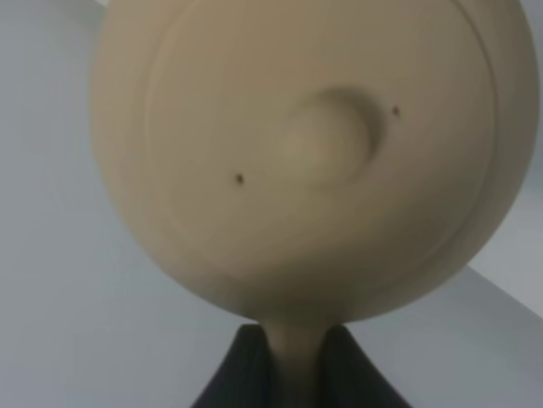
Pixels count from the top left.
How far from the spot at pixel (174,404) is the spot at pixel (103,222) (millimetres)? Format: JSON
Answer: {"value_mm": 127}
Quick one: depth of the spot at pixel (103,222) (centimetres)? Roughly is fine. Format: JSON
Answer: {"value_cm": 38}
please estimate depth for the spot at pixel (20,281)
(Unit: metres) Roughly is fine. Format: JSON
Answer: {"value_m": 0.37}
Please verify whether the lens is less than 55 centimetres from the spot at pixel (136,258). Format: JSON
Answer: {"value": true}
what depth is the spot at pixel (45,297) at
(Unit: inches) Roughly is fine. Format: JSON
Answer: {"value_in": 15}
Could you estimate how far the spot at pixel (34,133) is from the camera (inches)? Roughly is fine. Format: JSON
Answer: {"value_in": 15}
